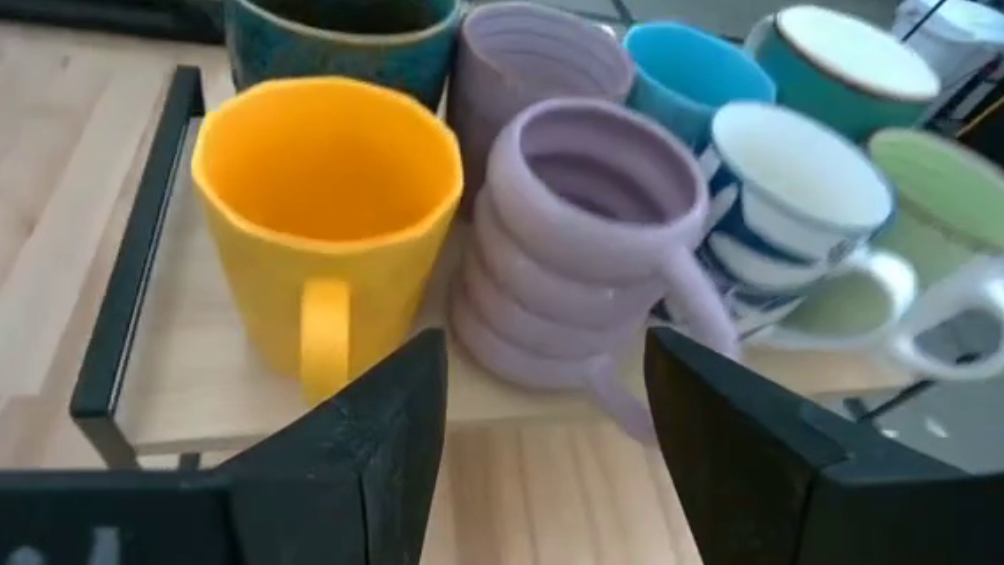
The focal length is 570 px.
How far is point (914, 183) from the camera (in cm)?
28.6
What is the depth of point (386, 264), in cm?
18.1
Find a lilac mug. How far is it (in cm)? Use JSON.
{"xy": [579, 273], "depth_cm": 20.3}
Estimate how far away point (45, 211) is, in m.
0.431
